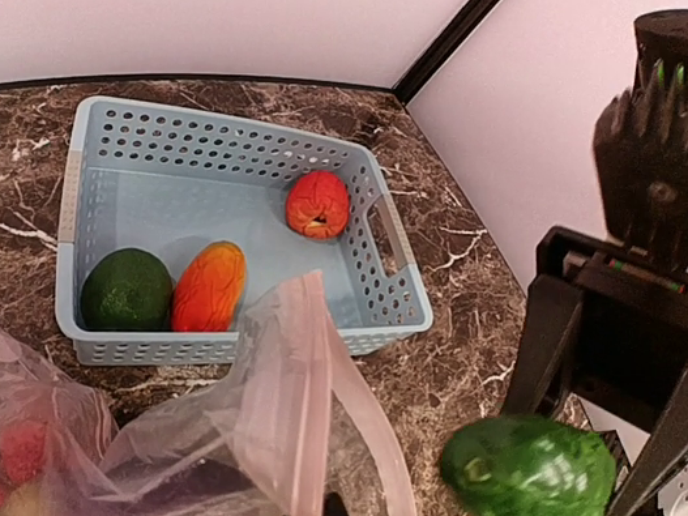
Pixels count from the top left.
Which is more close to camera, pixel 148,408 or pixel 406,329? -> pixel 148,408
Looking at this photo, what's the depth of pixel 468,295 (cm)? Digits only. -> 57.6
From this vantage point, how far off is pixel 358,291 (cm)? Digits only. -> 44.9
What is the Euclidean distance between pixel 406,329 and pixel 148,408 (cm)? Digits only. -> 21.3
